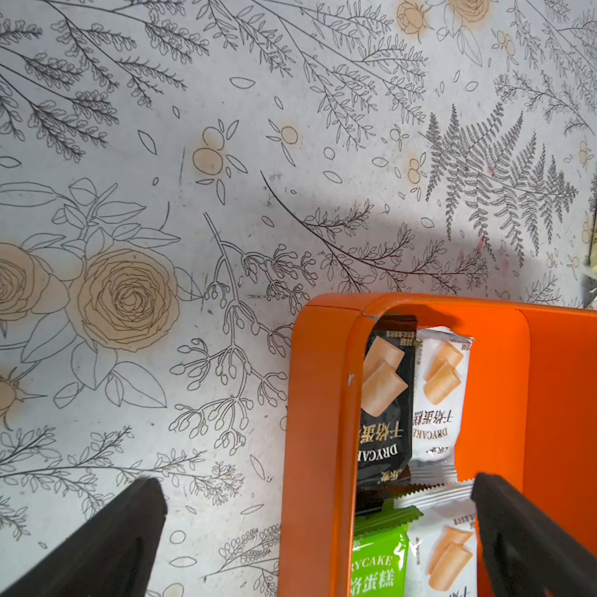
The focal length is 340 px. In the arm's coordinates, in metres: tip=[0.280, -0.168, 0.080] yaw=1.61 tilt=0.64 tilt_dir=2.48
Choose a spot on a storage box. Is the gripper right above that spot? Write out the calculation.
Storage box: at (572, 413)
Where the gripper would land: (244, 414)
Error right in the image ≈ 0.206 m
Error up in the image ≈ -0.019 m
Image right, in the arm's axes = (cos(yaw), sin(yaw)) = (cos(1.61), sin(1.61)) = (-0.039, 0.999)
Image up, in the arm's axes = (-sin(yaw), cos(yaw)) = (-0.999, -0.039)
Move = error right × image right + error up × image up = 0.206 × (-0.039, 0.999) + (-0.019) × (-0.999, -0.039) = (0.011, 0.207) m
Goal = tip + move = (0.280, -0.168) + (0.011, 0.207) = (0.291, 0.039) m
Length of the move = √(0.011² + 0.207²) = 0.207 m
Lined up (within 0.02 m)? 0.207 ≥ 0.02, so no
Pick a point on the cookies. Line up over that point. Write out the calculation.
Cookies: at (440, 392)
Where the gripper would land: (244, 414)
Error right in the image ≈ 0.105 m
Error up in the image ≈ 0.002 m
Image right, in the arm's axes = (cos(yaw), sin(yaw)) = (cos(1.61), sin(1.61)) = (-0.039, 0.999)
Image up, in the arm's axes = (-sin(yaw), cos(yaw)) = (-0.999, -0.039)
Move = error right × image right + error up × image up = 0.105 × (-0.039, 0.999) + 0.002 × (-0.999, -0.039) = (-0.006, 0.105) m
Goal = tip + move = (0.280, -0.168) + (-0.006, 0.105) = (0.274, -0.063) m
Length of the move = √((-0.006)² + 0.105²) = 0.105 m
Lined up already (within 0.02 m)? 0.105 ≥ 0.02, so no
